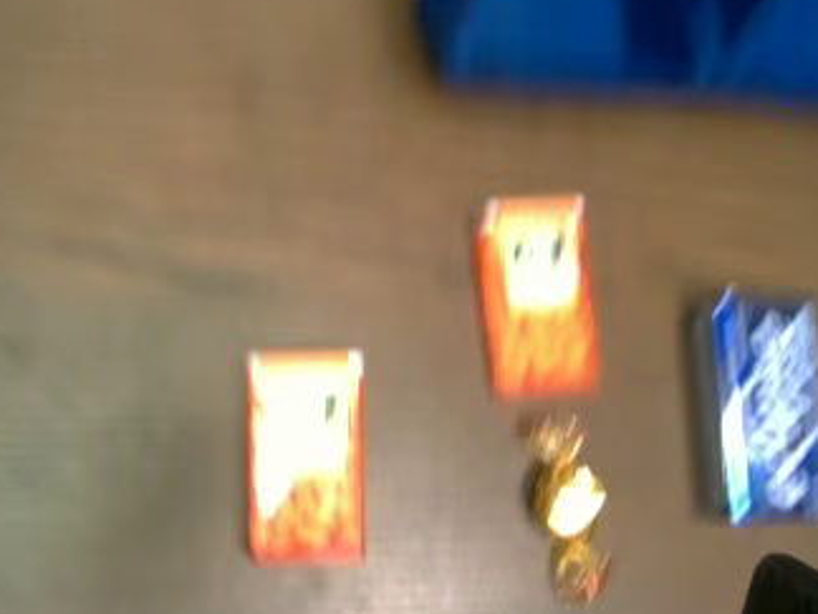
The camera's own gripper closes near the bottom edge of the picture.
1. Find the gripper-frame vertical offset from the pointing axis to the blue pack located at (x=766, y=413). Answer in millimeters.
The TCP, moving up or down in the gripper frame to center on the blue pack located at (x=766, y=413), needs to go 89 mm down.
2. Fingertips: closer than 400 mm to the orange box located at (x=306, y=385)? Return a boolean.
True
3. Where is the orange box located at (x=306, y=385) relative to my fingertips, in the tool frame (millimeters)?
It's 19 mm to the left, 78 mm down and 167 mm forward in the gripper's frame.
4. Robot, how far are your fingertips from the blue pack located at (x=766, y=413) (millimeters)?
The gap is 241 mm.
